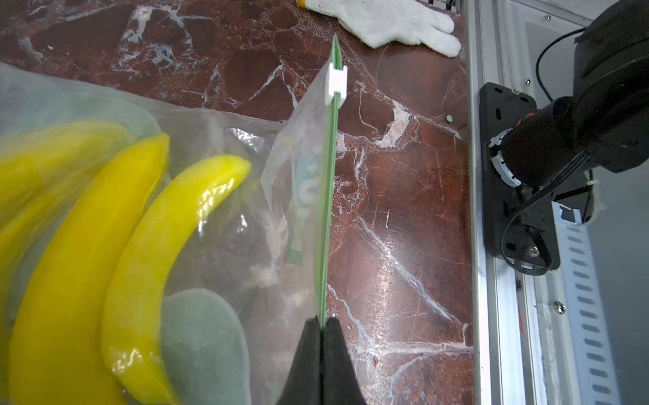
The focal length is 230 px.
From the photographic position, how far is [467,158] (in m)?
0.25

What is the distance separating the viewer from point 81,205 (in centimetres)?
13.2

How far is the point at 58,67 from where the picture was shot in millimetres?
207

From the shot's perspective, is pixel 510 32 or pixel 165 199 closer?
pixel 165 199

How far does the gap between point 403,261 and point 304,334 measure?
0.465 feet

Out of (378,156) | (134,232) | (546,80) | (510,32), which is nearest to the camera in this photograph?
(134,232)

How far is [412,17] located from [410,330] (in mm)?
339

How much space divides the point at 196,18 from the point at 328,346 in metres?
0.33

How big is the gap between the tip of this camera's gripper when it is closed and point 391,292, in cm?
11.4

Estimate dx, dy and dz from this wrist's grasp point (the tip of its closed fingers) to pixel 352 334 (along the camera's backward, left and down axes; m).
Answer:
(-0.082, -0.023, 0.047)

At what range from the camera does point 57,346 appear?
10.7 centimetres

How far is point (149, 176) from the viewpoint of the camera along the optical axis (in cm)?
15.6

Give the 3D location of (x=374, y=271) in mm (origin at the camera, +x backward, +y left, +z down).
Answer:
(-195, -44, 57)

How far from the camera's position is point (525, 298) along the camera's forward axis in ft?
0.69

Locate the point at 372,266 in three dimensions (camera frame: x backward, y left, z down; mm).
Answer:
(-196, -43, 53)

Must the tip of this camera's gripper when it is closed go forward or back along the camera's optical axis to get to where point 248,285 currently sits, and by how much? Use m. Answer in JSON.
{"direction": "forward", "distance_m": 0.080}

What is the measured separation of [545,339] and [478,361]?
0.07 metres

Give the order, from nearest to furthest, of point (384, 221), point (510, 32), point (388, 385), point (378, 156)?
point (388, 385) → point (384, 221) → point (378, 156) → point (510, 32)

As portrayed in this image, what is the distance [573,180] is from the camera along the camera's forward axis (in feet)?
0.85

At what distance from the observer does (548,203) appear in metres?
0.23

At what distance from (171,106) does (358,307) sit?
0.778 feet

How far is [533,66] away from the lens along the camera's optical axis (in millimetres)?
315

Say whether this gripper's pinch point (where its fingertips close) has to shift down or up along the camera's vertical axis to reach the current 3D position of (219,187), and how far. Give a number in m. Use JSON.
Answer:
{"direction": "up", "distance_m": 0.060}

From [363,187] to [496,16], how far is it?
35.6 centimetres

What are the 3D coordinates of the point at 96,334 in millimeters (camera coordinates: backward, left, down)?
(-117, 117, 65)

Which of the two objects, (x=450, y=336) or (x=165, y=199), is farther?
(x=450, y=336)

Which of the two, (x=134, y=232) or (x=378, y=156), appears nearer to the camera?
(x=134, y=232)
